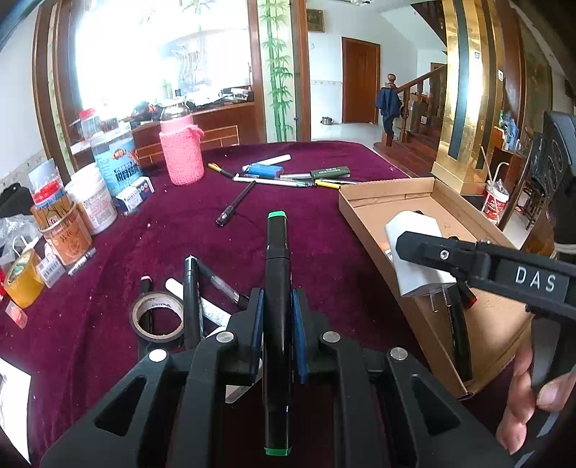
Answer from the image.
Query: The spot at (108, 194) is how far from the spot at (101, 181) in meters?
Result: Going straight from the spot at (101, 181) to the spot at (108, 194) covers 0.04 meters.
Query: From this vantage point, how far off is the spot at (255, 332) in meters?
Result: From the viewpoint of this photo, the spot at (255, 332) is 0.08 meters away.
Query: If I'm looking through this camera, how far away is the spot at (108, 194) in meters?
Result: Measured from the camera, the spot at (108, 194) is 0.33 meters away.
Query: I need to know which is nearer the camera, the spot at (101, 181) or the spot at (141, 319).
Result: Of the spot at (101, 181) and the spot at (141, 319), the one in front from the camera's view is the spot at (141, 319).
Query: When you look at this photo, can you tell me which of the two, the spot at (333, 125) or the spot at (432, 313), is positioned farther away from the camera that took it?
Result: Checking the spot at (333, 125) against the spot at (432, 313), the farther from the camera turns out to be the spot at (333, 125).
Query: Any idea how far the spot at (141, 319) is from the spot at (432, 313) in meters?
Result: As the crow flies, the spot at (141, 319) to the spot at (432, 313) is 0.29 meters.
